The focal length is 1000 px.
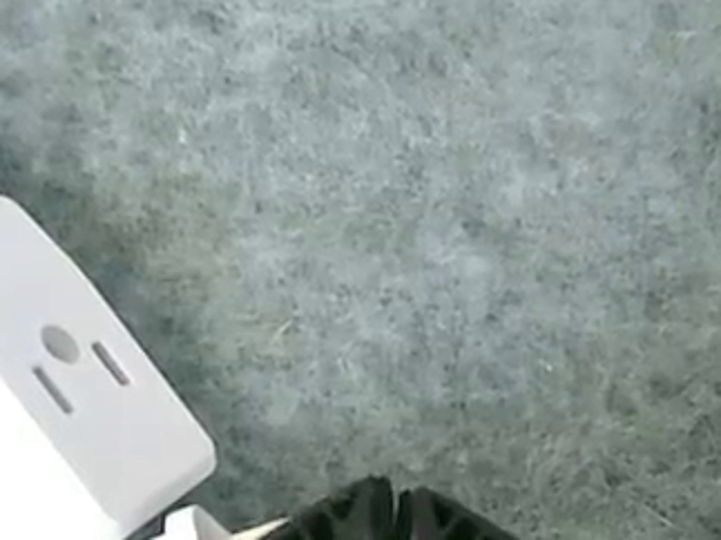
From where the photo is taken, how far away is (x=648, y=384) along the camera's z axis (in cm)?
15.5

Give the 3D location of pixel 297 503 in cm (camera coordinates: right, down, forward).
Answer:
(-0.9, 3.5, 15.1)

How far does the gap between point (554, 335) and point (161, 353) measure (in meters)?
0.060

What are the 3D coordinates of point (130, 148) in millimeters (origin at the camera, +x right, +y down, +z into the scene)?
(-35, -18, 161)

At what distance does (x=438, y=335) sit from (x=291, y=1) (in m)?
0.058

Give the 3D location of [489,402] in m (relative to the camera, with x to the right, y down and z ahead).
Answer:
(0.020, 0.021, 0.154)

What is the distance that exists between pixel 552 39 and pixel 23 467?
10.2cm

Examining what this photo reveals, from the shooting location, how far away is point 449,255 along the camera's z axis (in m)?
0.158

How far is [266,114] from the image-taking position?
16.2 centimetres

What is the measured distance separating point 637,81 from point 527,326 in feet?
0.146

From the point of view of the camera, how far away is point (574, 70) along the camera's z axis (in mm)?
163

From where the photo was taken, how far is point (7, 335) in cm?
13.0

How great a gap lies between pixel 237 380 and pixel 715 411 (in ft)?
0.246

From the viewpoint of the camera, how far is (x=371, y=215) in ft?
0.522

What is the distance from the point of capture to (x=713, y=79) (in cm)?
16.3

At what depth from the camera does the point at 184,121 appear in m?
0.162

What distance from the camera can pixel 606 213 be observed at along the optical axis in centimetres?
15.9

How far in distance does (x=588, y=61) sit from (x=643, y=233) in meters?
0.029
